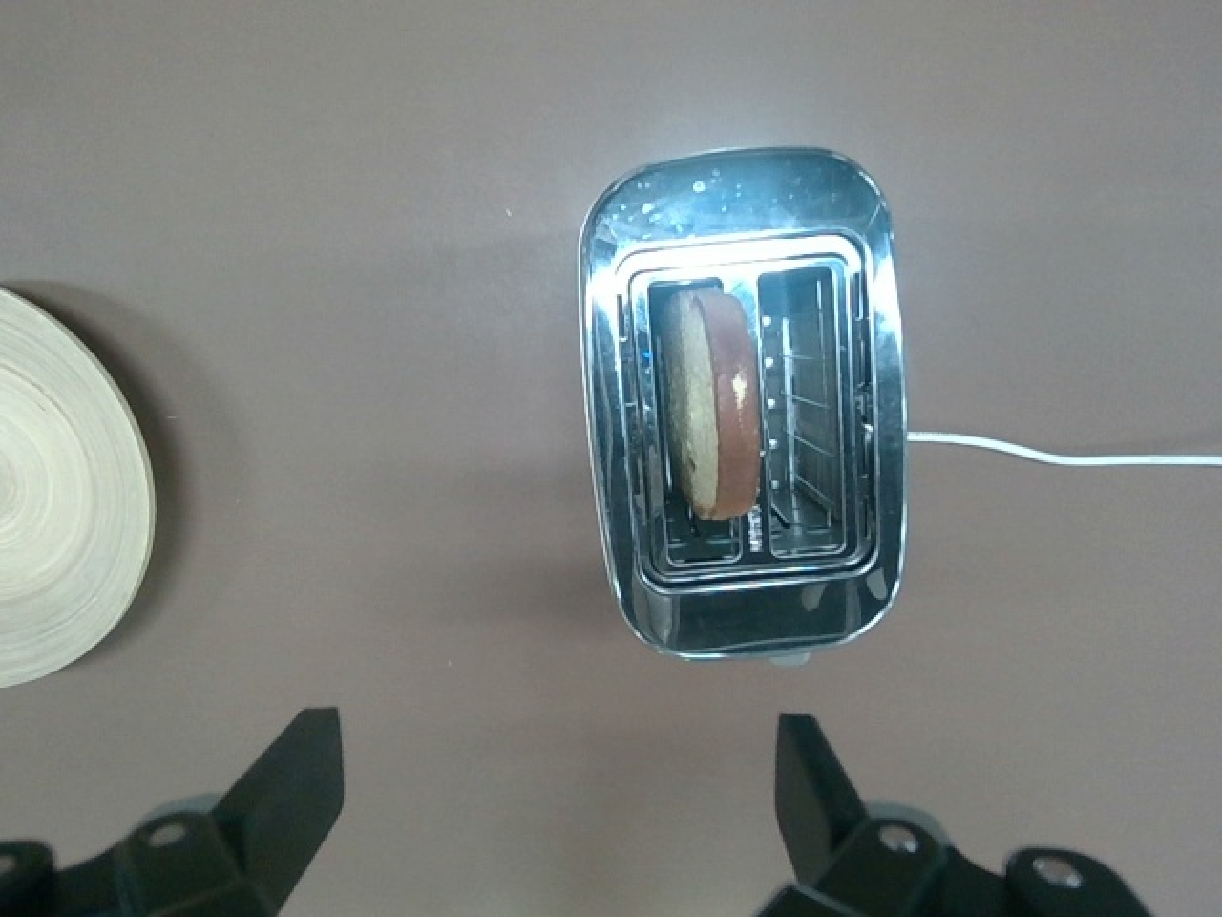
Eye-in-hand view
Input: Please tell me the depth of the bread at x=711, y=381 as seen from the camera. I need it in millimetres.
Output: 309
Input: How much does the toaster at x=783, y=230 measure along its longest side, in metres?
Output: 0.248
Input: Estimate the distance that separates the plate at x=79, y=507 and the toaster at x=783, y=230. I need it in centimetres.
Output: 54.2
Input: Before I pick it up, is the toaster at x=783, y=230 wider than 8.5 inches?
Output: No.
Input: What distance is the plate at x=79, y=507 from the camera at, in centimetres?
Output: 54.9
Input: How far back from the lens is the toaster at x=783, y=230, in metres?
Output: 0.343
